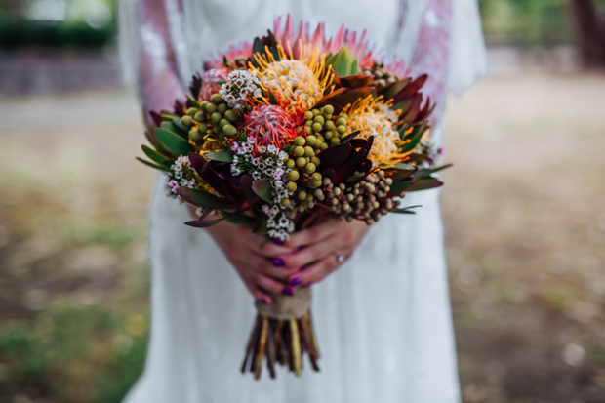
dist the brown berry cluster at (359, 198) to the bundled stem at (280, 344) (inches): 10.7
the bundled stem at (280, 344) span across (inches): 3.2
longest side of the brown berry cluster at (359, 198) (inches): 3.4
